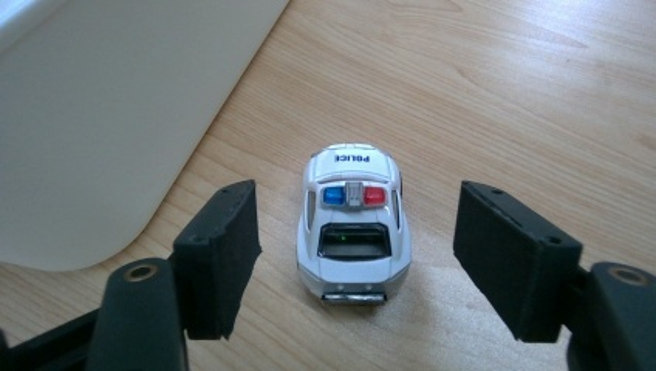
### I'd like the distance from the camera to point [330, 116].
About 6.8in from the camera.

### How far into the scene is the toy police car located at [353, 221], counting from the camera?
Roughly 4.6in.

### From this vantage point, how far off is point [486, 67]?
Looks like 7.2in.

